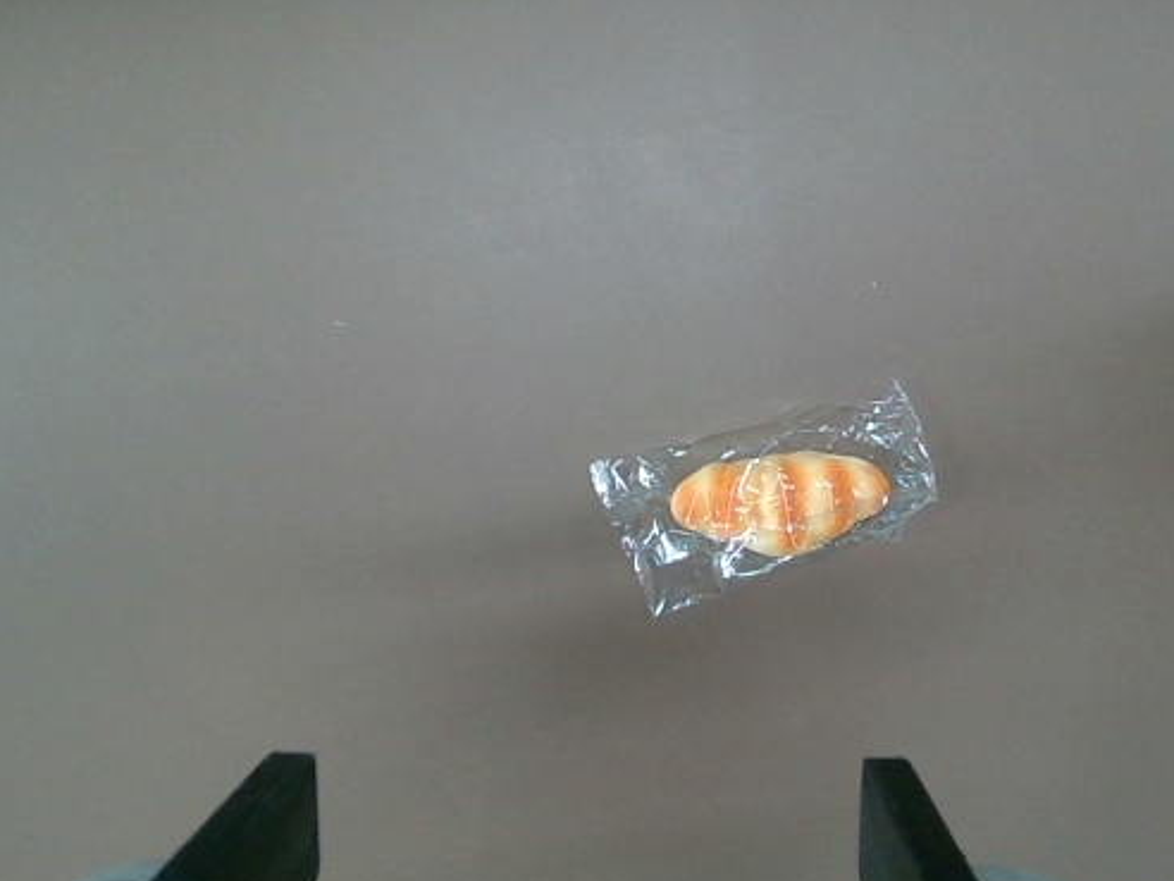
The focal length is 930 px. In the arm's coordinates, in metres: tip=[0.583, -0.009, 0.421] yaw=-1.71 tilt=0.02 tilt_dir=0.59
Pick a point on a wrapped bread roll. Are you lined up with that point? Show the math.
Wrapped bread roll: pixel (771, 500)
Going straight down, the gripper lands at: (638, 408)
Offset right in the picture: about 0.082 m
Offset up in the picture: about -0.054 m
Picture right, in the arm's axes = (cos(yaw), sin(yaw)) = (cos(-1.71), sin(-1.71)) = (-0.139, -0.990)
Picture up, in the arm's axes = (-sin(yaw), cos(yaw)) = (0.990, -0.139)
Move = offset right * picture right + offset up * picture up = 0.082 * (-0.139, -0.990) + (-0.054) * (0.990, -0.139) = (-0.065, -0.074) m
New position = tip + move = (0.583, -0.009) + (-0.065, -0.074) = (0.518, -0.083) m
Length of the move = sqrt((-0.065)^2 + (-0.074)^2) = 0.098 m
Lined up (within 0.02 m)? 0.098 >= 0.02, so no
